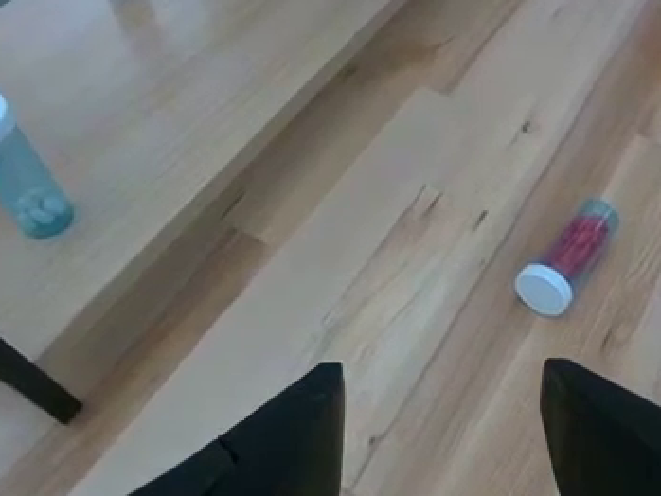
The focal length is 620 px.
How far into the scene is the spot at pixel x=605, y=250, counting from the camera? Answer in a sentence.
Looking through the camera, the spot at pixel x=605, y=250 is about 30.6 centimetres away.
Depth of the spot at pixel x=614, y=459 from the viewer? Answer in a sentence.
In camera coordinates, the spot at pixel x=614, y=459 has a depth of 7.4 centimetres.
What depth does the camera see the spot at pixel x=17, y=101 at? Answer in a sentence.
From the viewpoint of this photo, the spot at pixel x=17, y=101 is 33.7 centimetres away.
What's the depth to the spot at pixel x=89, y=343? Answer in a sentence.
The camera's distance to the spot at pixel x=89, y=343 comes out to 30.0 centimetres.
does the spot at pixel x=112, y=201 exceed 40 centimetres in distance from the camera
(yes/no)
no
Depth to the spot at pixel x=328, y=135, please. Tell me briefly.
The spot at pixel x=328, y=135 sits 37.0 centimetres from the camera.
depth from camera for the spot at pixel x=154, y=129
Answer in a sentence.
Seen from the camera, the spot at pixel x=154, y=129 lies at a depth of 31.6 centimetres.
